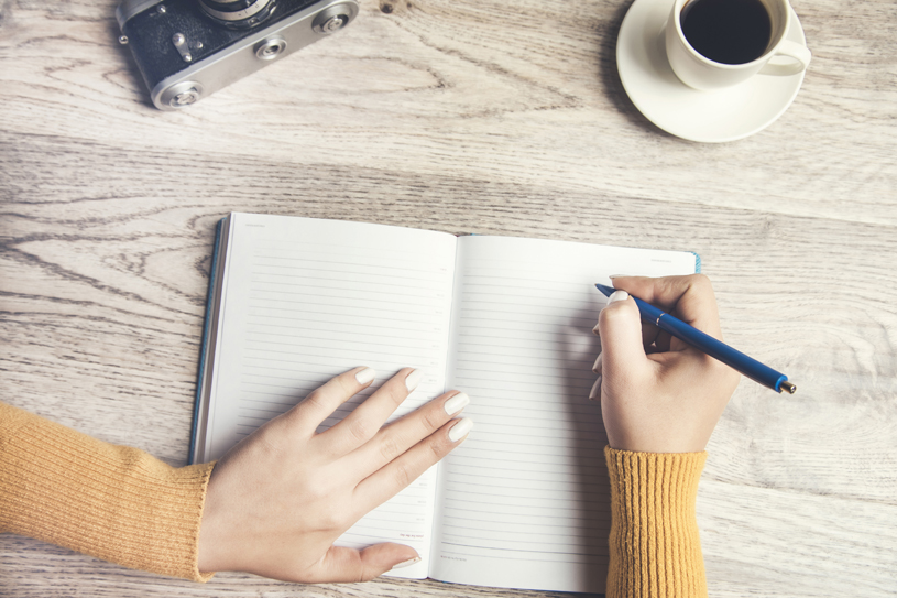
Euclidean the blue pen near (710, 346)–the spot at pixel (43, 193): 45.2 centimetres
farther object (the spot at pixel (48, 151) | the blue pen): the spot at pixel (48, 151)
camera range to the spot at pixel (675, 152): 46.0 centimetres
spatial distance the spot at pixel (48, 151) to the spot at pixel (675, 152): 44.0 centimetres
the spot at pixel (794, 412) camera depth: 44.6 centimetres
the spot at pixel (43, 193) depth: 44.8 centimetres
